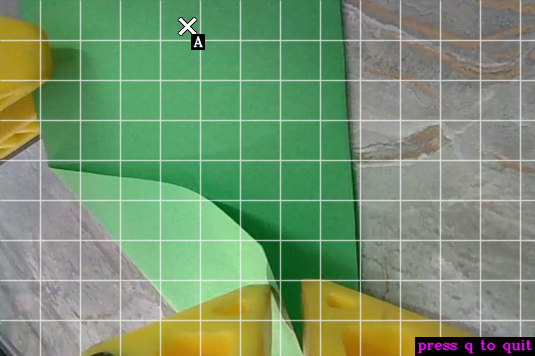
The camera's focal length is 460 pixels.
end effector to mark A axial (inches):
2.7
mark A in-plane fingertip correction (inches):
left 1.1 and up 1.7
